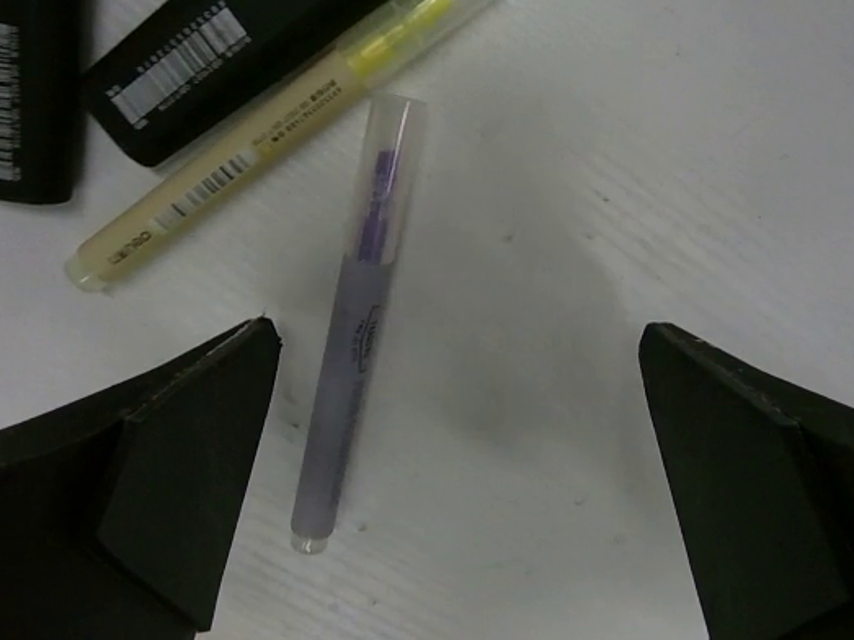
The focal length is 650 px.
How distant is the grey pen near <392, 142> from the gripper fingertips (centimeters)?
4.7 cm
